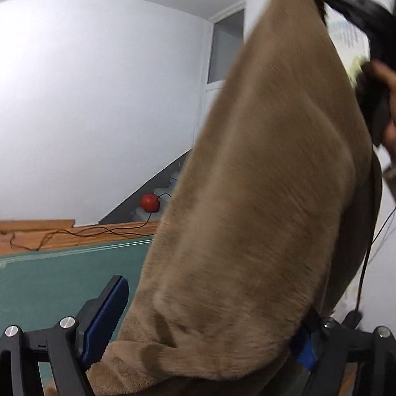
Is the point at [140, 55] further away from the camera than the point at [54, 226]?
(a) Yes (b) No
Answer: a
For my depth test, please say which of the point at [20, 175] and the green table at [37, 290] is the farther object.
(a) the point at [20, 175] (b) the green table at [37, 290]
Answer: a
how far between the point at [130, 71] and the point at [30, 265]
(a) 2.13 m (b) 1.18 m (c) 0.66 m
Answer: a
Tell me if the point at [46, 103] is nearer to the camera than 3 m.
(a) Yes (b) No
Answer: a
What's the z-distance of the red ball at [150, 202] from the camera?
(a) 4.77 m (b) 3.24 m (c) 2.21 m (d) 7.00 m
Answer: c
